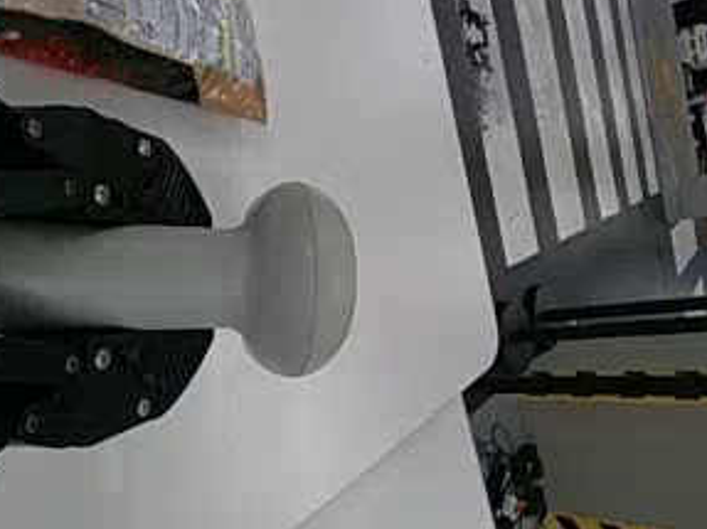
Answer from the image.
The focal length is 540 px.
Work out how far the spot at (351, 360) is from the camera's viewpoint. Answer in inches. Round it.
16
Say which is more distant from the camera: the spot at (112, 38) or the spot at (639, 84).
spot at (639, 84)
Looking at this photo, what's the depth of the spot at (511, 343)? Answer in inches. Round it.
88
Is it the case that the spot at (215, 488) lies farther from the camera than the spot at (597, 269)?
No.
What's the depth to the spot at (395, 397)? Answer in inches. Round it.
17
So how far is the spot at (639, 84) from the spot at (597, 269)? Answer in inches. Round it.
115
